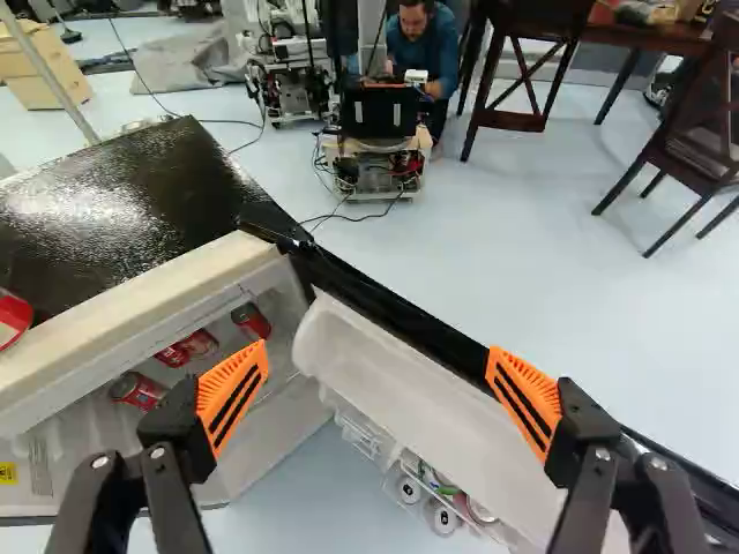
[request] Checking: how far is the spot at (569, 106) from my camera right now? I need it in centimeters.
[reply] Close to 234 centimeters.
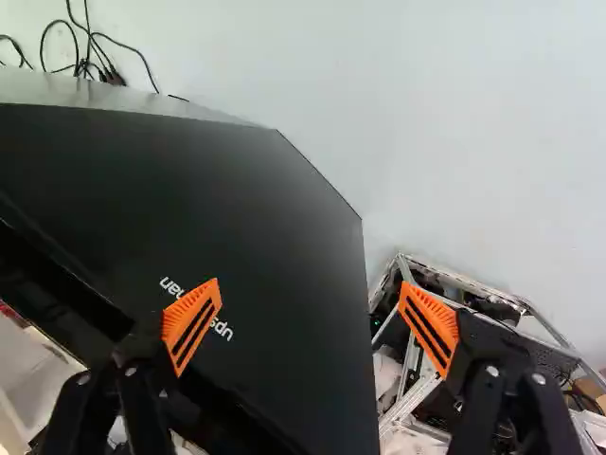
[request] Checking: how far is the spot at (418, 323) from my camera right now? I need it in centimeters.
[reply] Close to 15 centimeters.
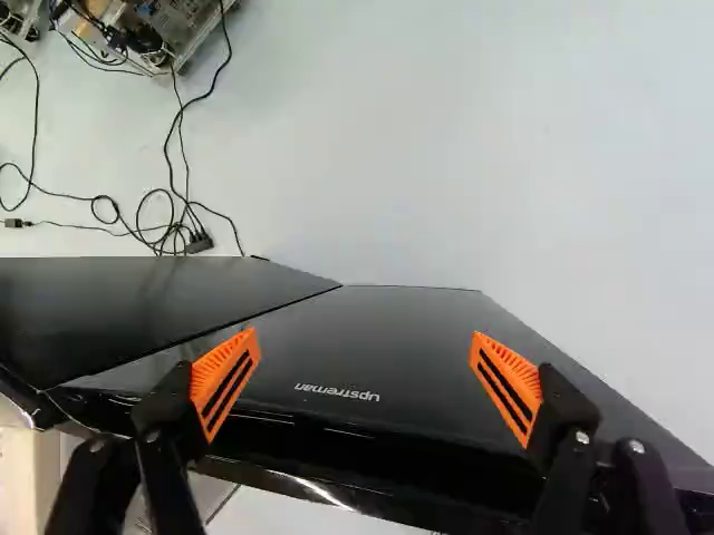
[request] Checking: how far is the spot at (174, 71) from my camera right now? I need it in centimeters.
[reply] Close to 102 centimeters.
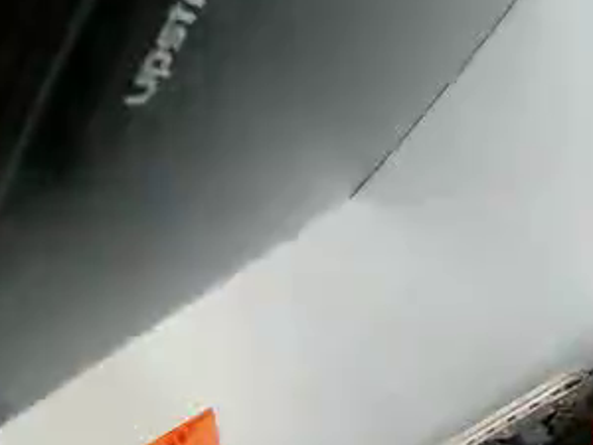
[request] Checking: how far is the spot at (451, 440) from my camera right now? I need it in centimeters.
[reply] Close to 86 centimeters.
